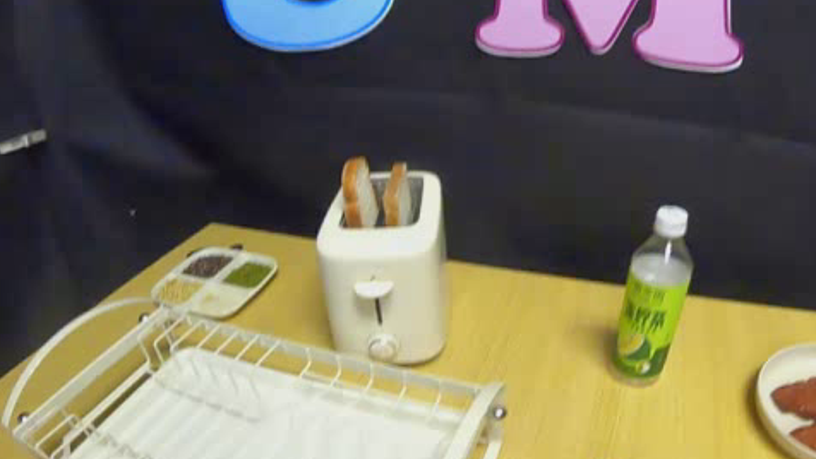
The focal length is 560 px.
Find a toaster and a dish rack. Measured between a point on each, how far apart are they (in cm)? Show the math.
Toaster: pixel (381, 266), depth ≈ 51.8 cm
Dish rack: pixel (206, 406), depth ≈ 50.5 cm
Difference in the image plane ≈ 24.1 cm
Depth difference = 51.8 − 50.5 = 1.3 cm
Straight-line distance = √(difference in the image plane² + depth difference²) = √(24.1² + 1.3²) = 24.1 cm
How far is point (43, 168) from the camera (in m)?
0.85
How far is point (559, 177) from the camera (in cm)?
75.9
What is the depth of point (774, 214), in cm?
71.0
